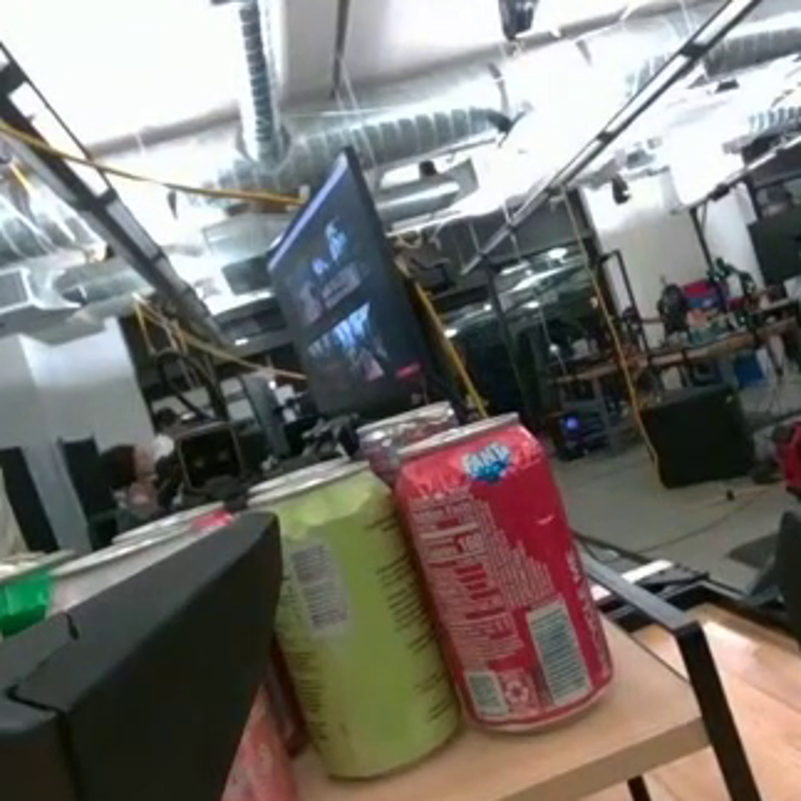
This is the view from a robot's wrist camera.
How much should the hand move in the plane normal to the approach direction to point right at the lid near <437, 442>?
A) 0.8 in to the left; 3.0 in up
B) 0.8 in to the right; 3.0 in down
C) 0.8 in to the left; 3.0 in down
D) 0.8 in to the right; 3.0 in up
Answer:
C
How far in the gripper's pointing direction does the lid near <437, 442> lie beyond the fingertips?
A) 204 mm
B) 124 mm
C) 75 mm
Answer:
A
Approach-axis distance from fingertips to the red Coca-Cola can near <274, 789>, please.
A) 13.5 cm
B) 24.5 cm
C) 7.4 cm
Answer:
A
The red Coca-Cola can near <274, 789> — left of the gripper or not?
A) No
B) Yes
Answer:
B
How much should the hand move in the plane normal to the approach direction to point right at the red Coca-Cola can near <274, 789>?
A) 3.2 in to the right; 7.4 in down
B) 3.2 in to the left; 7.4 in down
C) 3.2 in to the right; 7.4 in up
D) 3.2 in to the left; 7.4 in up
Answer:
B
